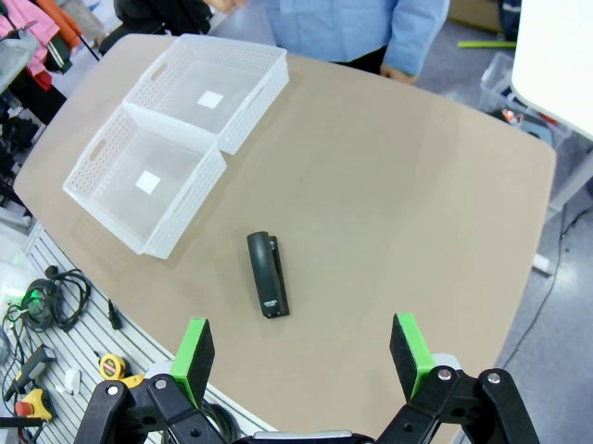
I'd like the distance from the camera to the stapler at pixel (267,274). About 43.9 cm.
What's the camera depth reading for the surface at (118,335)? About 64.8 cm.
depth check: the surface at (260,393) vs the surface at (574,294), which is farther The surface at (574,294).
What's the difference between how far the surface at (474,80) is and how far the surface at (217,124) is from the camera? About 98.4 cm.
Need depth of the surface at (440,179) from the camera. About 47.9 cm.
Checking: how far is the surface at (510,241) from my camera right now? About 42.3 cm.
Next, the distance between the surface at (574,294) and the stapler at pixel (267,274). About 145.5 cm.
